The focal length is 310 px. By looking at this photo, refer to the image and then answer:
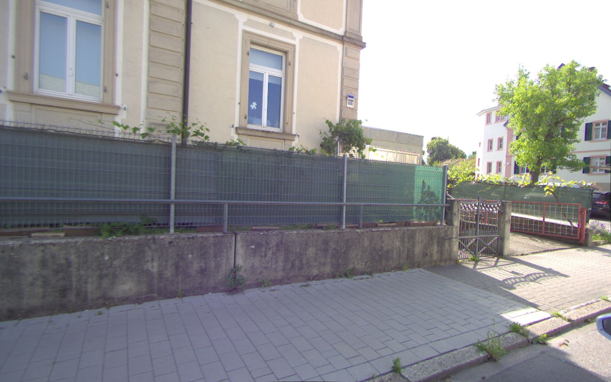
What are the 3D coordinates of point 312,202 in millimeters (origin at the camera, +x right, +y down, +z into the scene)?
(66, 129, 4730)

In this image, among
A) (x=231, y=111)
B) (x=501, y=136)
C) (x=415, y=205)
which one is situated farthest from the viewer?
(x=501, y=136)

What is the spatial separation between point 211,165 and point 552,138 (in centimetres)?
3102

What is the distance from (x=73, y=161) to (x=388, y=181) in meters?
4.48

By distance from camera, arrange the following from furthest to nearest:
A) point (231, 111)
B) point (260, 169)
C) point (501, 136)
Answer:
point (501, 136)
point (231, 111)
point (260, 169)

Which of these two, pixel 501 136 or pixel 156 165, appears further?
pixel 501 136

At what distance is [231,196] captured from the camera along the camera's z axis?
13.4 feet

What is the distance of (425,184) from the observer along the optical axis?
6.01 m

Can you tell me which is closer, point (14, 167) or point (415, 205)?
point (14, 167)

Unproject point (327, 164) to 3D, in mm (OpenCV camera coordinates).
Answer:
(311, -444, 4934)

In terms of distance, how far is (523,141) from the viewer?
2691cm

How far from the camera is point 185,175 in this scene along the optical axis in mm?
3837

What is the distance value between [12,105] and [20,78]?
46cm

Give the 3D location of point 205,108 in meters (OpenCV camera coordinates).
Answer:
(-2.30, -1.83, 7.03)

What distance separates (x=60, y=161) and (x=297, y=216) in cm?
285

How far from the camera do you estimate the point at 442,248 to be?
598cm

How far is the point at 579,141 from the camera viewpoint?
31.4m

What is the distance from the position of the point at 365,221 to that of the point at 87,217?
12.7 ft

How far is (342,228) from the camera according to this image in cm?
485

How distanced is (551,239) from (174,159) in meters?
10.3

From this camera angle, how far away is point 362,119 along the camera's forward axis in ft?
28.5

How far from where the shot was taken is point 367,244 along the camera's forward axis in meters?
5.07
